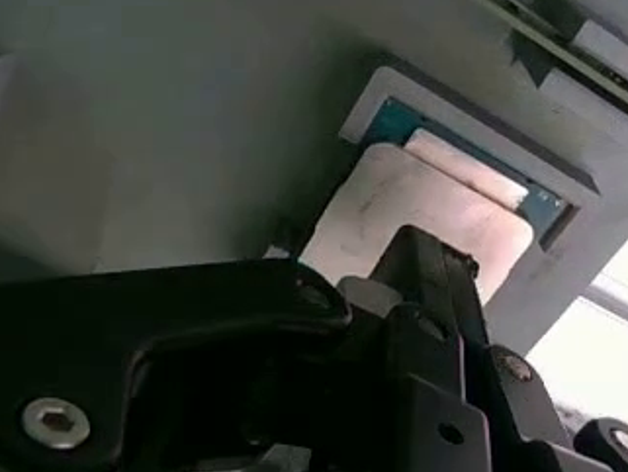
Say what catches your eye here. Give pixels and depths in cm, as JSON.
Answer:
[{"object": "cpu", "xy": [421, 204], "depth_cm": 16.8}]

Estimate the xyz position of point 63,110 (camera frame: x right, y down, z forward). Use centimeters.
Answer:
(-5.5, -2.7, 17.9)

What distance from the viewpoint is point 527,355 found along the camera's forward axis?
206 millimetres

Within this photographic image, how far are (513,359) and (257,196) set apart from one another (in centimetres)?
7.8

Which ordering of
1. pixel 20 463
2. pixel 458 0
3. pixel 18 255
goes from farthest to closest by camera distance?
pixel 18 255, pixel 458 0, pixel 20 463

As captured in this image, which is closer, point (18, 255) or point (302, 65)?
point (302, 65)

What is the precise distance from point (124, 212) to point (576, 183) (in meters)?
0.10

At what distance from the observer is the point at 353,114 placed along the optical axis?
6.38 inches

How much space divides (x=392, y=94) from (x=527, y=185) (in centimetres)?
3.5

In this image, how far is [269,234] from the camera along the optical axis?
0.19 m

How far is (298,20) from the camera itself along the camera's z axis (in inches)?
6.55

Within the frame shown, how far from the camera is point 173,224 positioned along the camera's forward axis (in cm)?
19.0

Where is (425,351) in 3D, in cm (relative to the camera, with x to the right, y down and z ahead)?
(1.7, 1.7, 11.5)

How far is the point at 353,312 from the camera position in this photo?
0.424 feet

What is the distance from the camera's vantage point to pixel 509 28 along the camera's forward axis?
16.4 cm

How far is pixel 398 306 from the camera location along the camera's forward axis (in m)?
0.13

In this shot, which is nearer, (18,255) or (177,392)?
(177,392)
